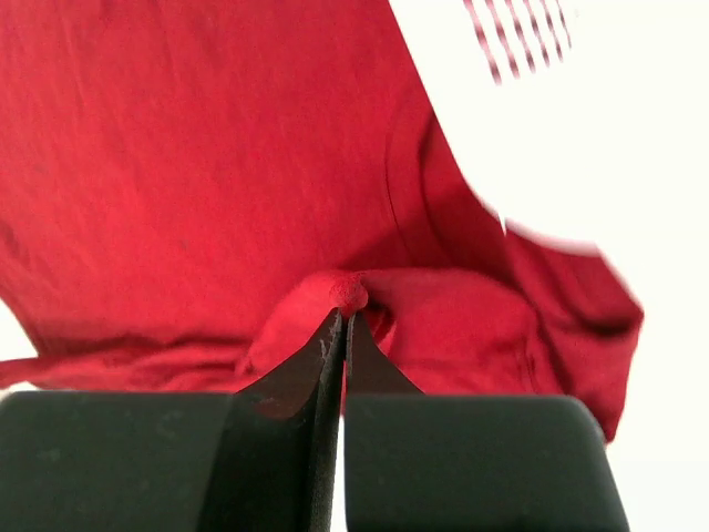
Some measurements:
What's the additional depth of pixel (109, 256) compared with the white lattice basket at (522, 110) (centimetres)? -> 19.1 centimetres.
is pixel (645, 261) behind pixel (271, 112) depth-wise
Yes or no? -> No.
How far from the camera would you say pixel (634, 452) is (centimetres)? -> 24.4 centimetres.
